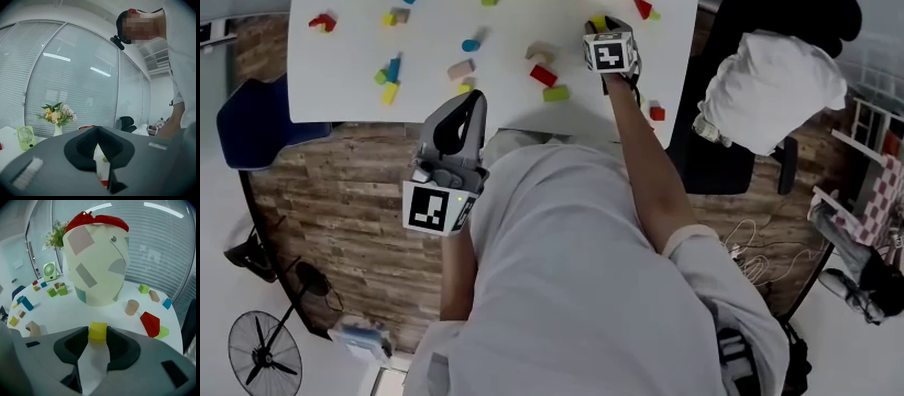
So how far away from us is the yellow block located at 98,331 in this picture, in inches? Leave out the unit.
3.5

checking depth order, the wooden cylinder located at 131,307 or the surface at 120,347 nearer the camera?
surface at 120,347

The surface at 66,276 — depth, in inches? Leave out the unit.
12.1

